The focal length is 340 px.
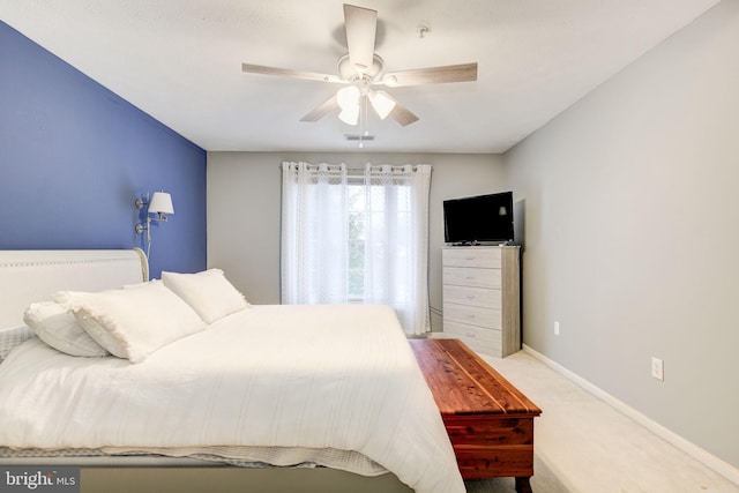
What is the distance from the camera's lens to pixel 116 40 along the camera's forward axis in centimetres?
207

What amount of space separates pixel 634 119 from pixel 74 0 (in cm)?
338

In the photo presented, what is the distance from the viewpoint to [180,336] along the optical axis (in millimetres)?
1792

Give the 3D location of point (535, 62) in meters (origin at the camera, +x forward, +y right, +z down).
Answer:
(2.32, 1.12, -1.24)

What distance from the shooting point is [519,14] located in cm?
184

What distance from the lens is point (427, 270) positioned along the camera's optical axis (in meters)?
4.47

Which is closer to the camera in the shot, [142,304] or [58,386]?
[58,386]

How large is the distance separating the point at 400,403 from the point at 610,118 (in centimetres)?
261

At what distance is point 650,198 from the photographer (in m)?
2.21

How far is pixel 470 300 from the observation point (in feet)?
12.8

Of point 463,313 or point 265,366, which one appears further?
point 463,313

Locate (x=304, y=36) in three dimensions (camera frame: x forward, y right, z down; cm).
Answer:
(203, -39, -124)

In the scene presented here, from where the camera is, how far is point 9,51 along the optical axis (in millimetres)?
1962

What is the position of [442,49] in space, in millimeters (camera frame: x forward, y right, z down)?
(2160, 461, -1242)

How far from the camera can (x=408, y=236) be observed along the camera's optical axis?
4.43m

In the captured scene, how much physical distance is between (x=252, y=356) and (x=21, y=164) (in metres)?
1.91

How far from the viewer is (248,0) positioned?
1.74 m

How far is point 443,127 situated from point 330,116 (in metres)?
1.18

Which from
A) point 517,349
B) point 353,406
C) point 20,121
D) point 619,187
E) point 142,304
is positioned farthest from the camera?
point 517,349

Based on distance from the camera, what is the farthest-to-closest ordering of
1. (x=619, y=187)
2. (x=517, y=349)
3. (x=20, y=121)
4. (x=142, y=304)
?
1. (x=517, y=349)
2. (x=619, y=187)
3. (x=20, y=121)
4. (x=142, y=304)

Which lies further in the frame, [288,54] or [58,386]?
[288,54]

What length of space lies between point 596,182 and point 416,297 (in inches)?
92.0

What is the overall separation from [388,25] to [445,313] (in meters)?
3.14
